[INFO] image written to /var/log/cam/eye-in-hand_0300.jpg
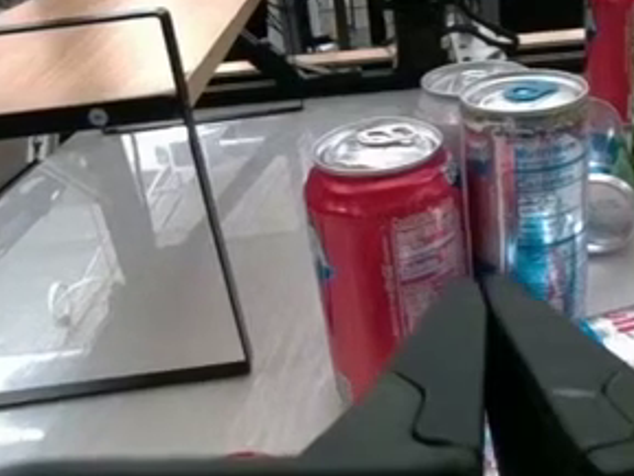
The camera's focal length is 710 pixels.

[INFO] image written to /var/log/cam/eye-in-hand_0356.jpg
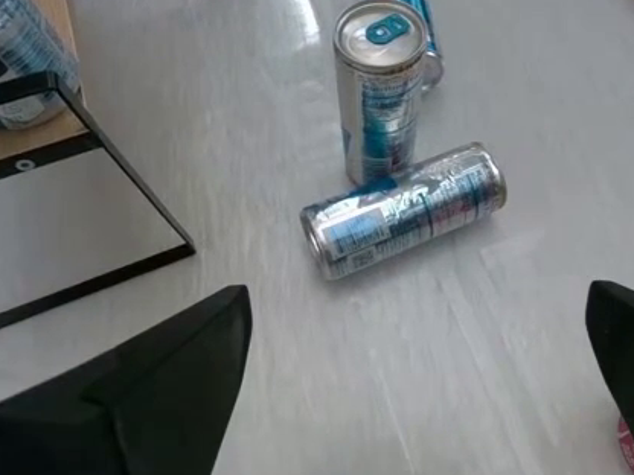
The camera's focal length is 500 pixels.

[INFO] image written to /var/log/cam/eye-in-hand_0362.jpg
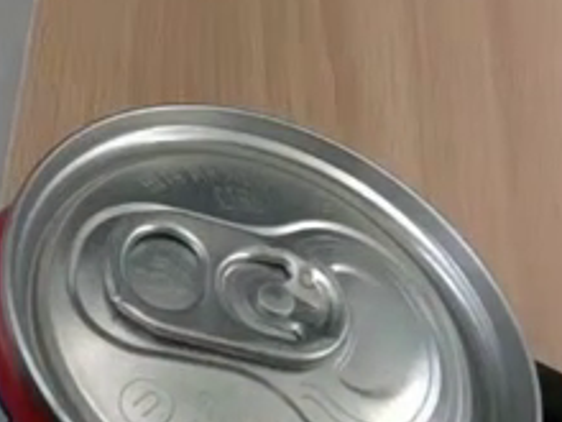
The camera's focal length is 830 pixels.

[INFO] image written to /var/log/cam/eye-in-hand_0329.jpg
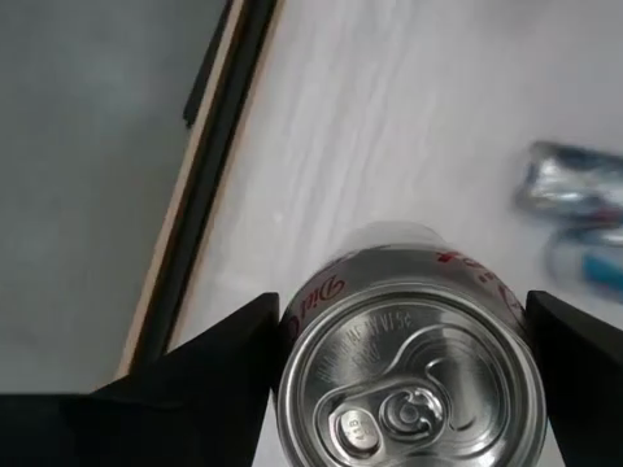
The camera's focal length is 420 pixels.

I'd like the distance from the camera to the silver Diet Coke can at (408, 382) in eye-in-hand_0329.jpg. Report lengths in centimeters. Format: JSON {"answer_cm": 7.9}
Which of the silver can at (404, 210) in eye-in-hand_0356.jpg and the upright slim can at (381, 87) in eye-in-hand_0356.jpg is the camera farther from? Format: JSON {"answer": "silver can"}
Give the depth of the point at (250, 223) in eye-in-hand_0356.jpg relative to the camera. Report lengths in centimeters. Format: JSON {"answer_cm": 37.6}
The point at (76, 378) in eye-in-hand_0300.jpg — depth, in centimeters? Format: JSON {"answer_cm": 39.8}
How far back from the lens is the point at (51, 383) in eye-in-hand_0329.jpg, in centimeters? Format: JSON {"answer_cm": 123.0}
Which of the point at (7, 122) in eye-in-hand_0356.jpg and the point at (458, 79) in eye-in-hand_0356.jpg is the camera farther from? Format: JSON {"answer": "point at (458, 79) in eye-in-hand_0356.jpg"}
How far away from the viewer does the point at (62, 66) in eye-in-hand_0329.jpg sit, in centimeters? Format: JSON {"answer_cm": 125.0}
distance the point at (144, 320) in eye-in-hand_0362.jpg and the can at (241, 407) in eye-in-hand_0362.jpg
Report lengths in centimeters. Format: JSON {"answer_cm": 1.2}
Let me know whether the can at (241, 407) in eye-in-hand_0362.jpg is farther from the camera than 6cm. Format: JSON {"answer": true}
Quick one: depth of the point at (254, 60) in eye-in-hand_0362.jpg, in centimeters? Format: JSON {"answer_cm": 25.4}
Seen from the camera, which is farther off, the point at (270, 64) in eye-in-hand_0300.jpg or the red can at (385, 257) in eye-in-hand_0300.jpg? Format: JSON {"answer": "point at (270, 64) in eye-in-hand_0300.jpg"}
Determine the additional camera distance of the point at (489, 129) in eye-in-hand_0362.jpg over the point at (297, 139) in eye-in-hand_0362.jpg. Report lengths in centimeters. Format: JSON {"answer_cm": 17.9}
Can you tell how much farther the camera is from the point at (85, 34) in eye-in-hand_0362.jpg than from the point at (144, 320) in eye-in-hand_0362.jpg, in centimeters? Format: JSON {"answer_cm": 15.7}
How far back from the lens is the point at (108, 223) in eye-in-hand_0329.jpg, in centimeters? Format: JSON {"answer_cm": 121.6}
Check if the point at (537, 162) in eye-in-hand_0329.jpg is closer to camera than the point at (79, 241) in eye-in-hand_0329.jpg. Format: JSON {"answer": true}
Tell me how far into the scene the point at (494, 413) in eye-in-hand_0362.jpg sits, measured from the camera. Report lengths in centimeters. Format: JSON {"answer_cm": 9.1}
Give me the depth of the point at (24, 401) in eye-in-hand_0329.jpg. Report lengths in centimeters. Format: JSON {"answer_cm": 3.8}
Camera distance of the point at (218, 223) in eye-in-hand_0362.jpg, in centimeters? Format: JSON {"answer_cm": 8.9}
